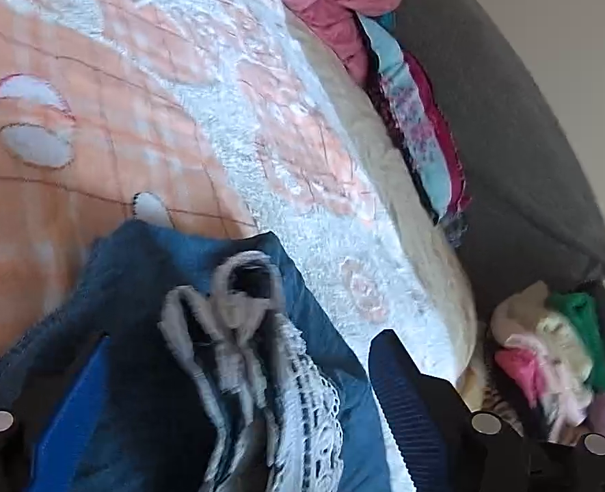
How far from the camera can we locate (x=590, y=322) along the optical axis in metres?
0.937

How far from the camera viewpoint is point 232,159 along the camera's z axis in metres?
0.282

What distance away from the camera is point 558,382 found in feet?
2.879

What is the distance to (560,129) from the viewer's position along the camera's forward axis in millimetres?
1354

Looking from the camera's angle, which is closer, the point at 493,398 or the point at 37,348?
the point at 37,348

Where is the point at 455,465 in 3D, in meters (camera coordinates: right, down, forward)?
(0.030, 0.041, 0.068)

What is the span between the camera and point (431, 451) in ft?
0.252

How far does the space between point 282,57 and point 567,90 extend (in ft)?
4.812

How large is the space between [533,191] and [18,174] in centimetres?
155.7

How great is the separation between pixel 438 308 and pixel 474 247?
2.742 ft

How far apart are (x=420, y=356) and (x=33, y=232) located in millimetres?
409

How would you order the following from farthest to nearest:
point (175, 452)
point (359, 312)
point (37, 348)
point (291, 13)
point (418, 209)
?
point (418, 209)
point (291, 13)
point (359, 312)
point (175, 452)
point (37, 348)

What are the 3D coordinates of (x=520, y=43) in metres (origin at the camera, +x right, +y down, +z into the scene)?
(0.940, -0.817, 1.442)

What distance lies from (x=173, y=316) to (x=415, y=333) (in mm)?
389

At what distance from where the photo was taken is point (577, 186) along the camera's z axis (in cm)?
132.2

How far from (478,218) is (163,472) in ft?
4.759

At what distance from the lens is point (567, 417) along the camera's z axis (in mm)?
867

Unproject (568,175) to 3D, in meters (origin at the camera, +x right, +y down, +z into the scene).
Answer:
(1.005, -0.248, 1.332)

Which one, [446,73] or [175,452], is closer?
[175,452]

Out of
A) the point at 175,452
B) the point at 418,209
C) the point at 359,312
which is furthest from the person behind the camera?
the point at 418,209

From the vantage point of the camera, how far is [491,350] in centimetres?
105.8

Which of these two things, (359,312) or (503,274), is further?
(503,274)

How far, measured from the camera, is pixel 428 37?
4.850 feet
